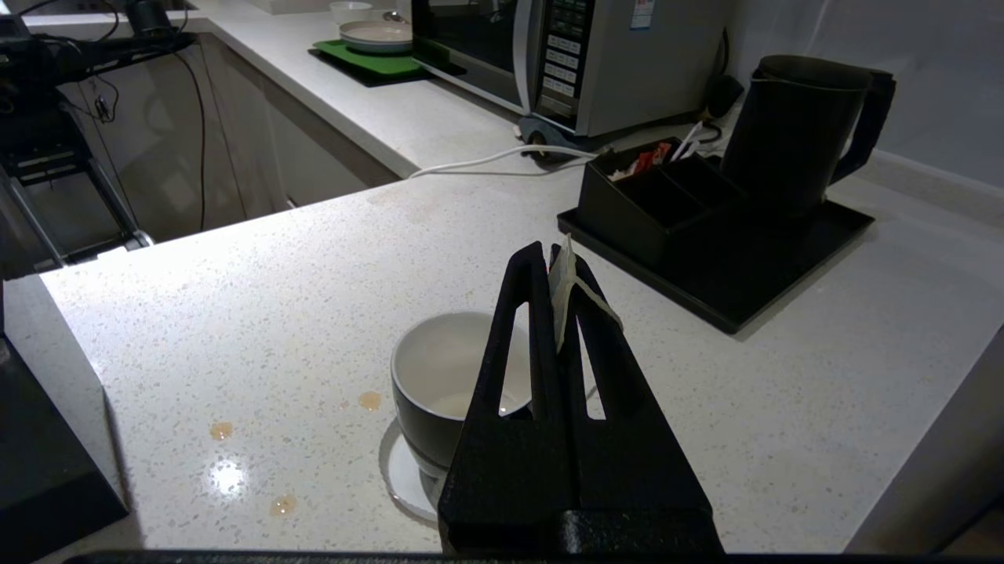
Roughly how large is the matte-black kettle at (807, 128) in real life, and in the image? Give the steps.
Real span ≈ 17.6 cm
Endpoints: (778, 213), (831, 62)
Apparent span = √((831 - 778)² + (213 - 62)²) = 160 px
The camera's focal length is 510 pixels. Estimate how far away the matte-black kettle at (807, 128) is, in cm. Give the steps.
Distance from the camera = focal length × real span / apparent span = 510 × 17.6 / 160 = 56.1 cm
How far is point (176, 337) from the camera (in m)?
0.433
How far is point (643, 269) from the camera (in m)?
0.534
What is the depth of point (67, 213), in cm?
140.2
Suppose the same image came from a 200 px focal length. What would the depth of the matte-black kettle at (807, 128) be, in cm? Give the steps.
Distance from the camera = focal length × real span / apparent span = 200 × 17.6 / 160 = 22.0 cm
